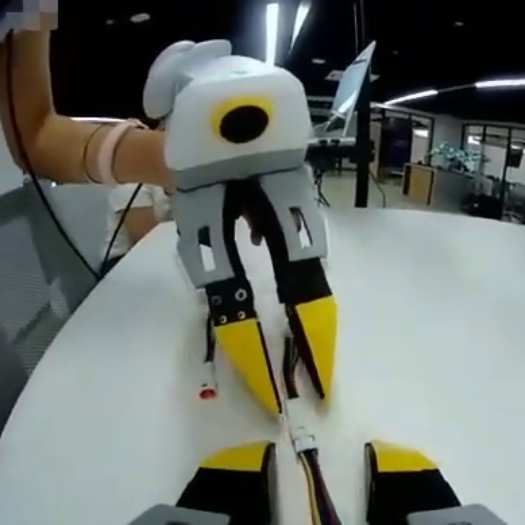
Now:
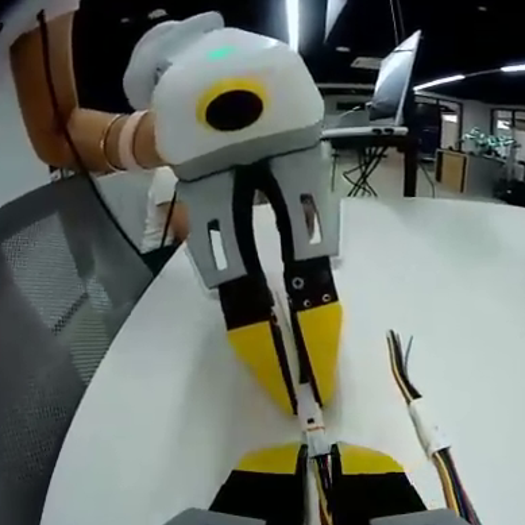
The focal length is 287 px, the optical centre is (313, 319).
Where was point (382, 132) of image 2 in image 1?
[328, 143]
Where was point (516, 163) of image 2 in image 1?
[484, 178]
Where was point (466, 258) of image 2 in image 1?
[394, 263]
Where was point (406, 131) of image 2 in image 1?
[354, 142]
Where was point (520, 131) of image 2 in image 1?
[490, 146]
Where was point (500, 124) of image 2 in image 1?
[470, 139]
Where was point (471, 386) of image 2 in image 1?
[363, 387]
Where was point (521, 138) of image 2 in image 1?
[490, 153]
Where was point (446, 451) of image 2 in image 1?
[315, 448]
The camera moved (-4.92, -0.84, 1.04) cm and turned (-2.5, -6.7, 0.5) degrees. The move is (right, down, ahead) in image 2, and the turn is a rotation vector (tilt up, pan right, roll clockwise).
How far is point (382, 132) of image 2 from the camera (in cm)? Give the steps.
Match in image 1: (328, 143)
Lens distortion: too large to triangulate
Depth by eye ≈ 47.4 cm
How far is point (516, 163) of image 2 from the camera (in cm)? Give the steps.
Match in image 1: (484, 178)
Lens distortion: too large to triangulate
Depth by eye ≈ 365.6 cm
